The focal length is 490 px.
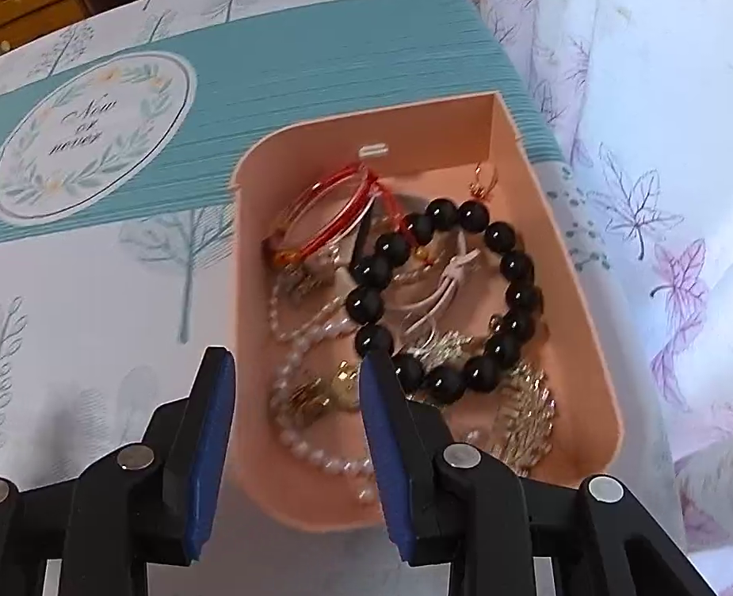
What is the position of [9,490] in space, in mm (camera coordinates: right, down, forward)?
(-57, 34, 60)

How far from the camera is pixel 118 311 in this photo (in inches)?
9.39

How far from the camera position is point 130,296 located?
243 mm

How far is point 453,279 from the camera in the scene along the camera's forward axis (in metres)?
0.203

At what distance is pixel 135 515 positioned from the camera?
65 millimetres

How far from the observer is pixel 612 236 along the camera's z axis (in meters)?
0.427

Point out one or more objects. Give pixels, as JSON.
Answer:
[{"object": "white curtain", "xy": [710, 20]}, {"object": "pearl strand", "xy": [314, 415]}, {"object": "black bead bracelet", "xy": [466, 299]}]

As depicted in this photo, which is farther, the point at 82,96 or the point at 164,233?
the point at 82,96

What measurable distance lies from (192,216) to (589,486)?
251mm

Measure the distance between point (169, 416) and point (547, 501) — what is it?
73 mm

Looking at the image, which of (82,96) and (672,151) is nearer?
(672,151)

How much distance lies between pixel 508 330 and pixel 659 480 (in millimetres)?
98

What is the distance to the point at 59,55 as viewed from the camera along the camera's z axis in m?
0.417

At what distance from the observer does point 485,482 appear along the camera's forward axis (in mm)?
76

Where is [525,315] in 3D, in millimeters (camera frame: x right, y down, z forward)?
(67, 8, 196)

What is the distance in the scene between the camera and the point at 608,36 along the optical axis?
0.303m

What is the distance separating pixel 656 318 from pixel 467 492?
0.452 m

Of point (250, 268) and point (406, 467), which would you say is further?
point (250, 268)
